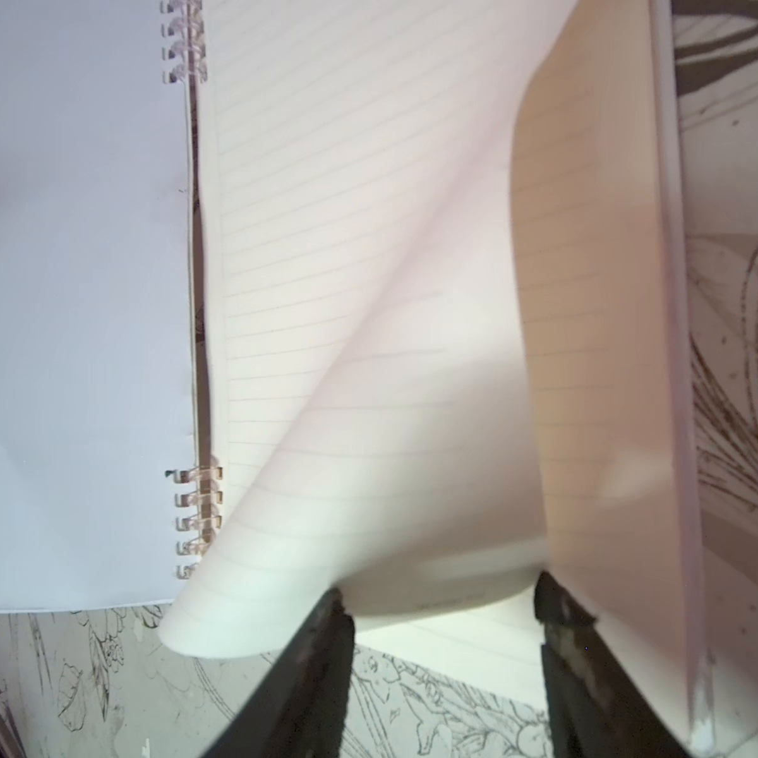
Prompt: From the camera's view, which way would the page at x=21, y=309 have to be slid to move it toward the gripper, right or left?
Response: Right

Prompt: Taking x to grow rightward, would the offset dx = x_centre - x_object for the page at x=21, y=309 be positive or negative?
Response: Positive

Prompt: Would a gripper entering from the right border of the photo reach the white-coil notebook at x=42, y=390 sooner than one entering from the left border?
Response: No

